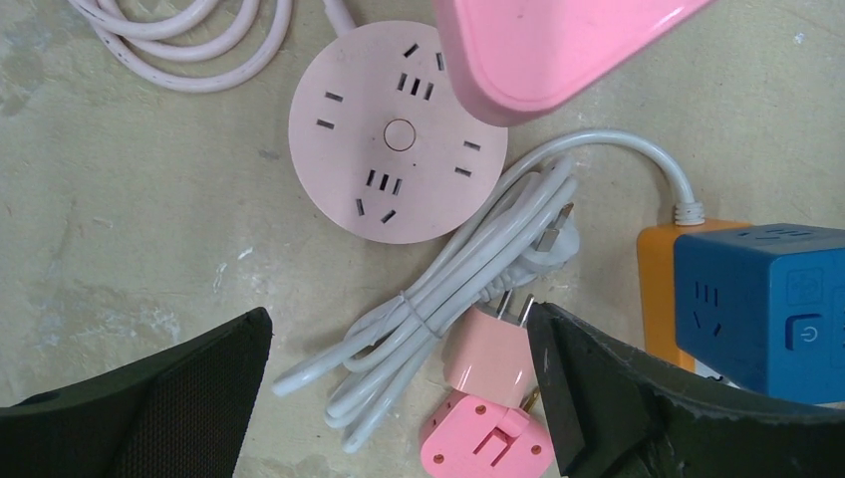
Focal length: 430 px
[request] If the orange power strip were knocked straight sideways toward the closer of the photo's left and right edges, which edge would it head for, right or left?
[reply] right
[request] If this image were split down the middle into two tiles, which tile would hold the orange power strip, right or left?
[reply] right
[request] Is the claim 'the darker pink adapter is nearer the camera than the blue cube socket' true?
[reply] no
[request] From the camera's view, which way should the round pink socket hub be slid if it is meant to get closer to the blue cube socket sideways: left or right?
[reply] right
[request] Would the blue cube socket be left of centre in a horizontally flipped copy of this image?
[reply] yes
